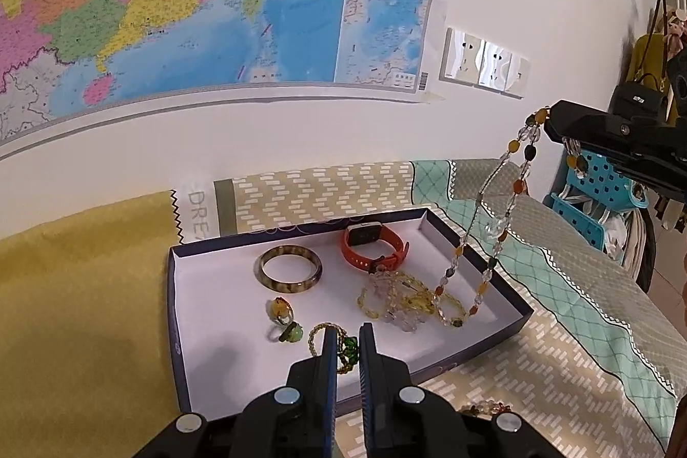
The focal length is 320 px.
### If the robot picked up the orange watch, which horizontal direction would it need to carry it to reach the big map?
left

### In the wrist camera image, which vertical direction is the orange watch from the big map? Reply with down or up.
down

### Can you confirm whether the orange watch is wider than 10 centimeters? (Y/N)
N

